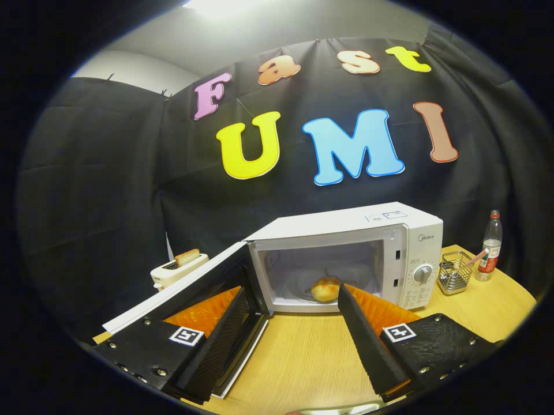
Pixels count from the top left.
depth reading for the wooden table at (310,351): 252 millimeters
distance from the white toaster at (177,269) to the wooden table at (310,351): 415 millimeters
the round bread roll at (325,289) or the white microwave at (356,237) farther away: the round bread roll
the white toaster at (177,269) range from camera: 456 millimeters
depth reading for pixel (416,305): 262 millimeters
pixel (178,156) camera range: 887 millimeters
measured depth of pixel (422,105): 471 millimeters
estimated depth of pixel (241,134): 782 millimeters
